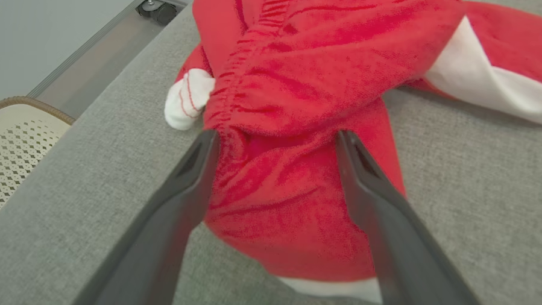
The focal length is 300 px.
Between the surface at x=9, y=35 and the surface at x=20, y=23, what's the distance in centimetres? Number only. 2.6
Between the surface at x=371, y=176 and the surface at x=525, y=174, what's the distance in centimetres? Number only. 6.1
Between the surface at x=75, y=278 and the surface at x=88, y=137, what's the distance in centimetres? Number only. 5.8
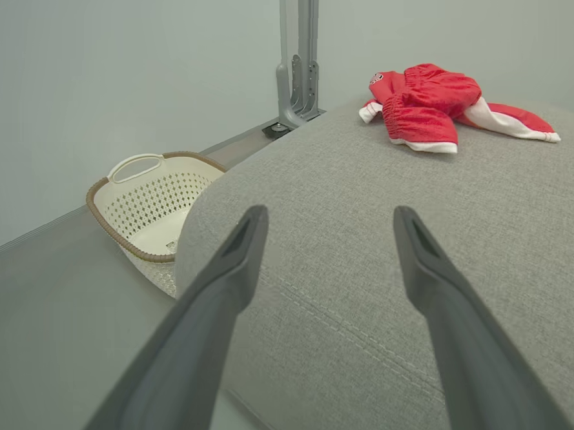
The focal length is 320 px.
Between the surface at x=188, y=77 and the surface at x=571, y=156, what's the distance in centimetres? Number only. 68.1
Between the surface at x=116, y=213 and the surface at x=231, y=148, what's the distance in centimetres? Number only. 33.7
Between the surface at x=272, y=414 and the surface at x=507, y=122, what's the distance in centimetres? Number only. 35.5
